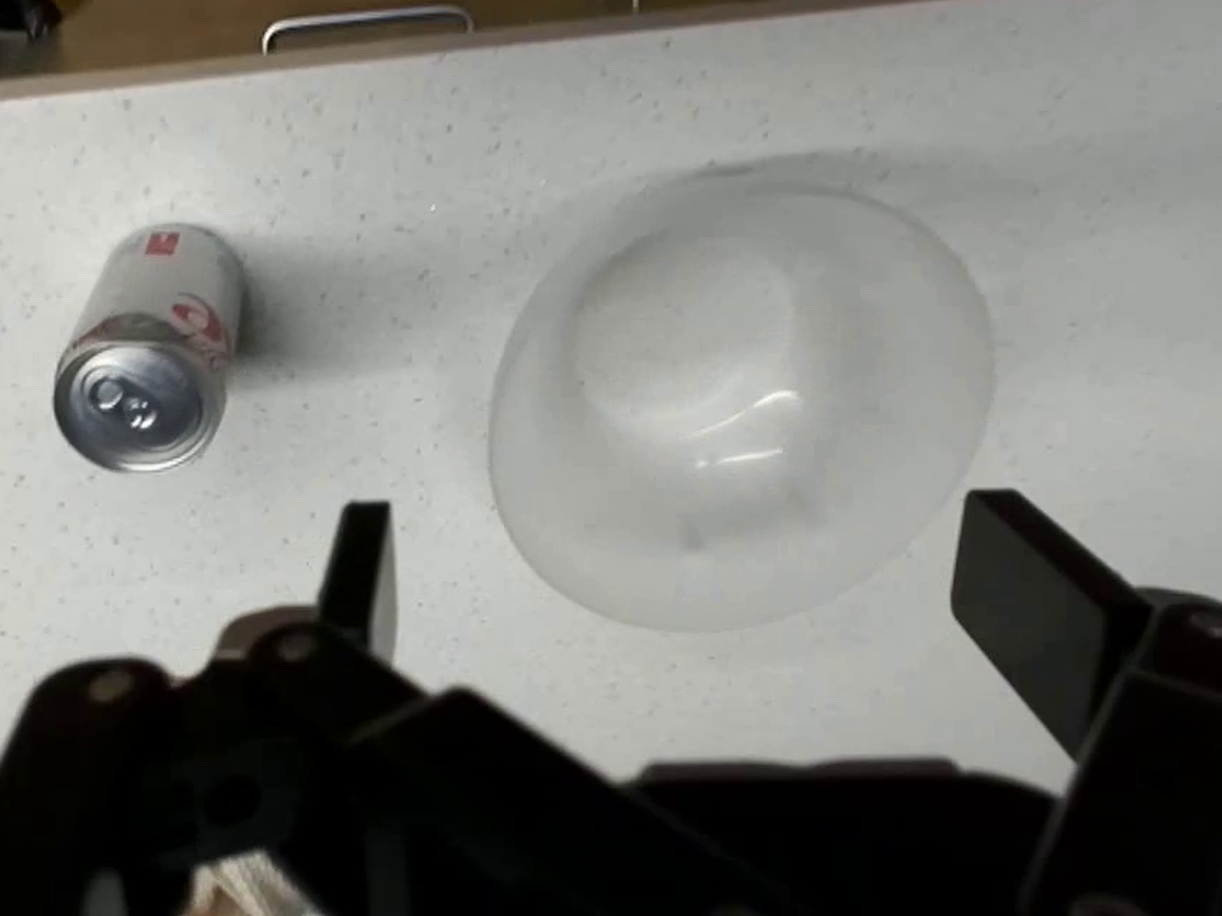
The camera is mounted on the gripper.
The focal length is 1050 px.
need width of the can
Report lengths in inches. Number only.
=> 2.0
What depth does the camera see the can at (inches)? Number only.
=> 13.6
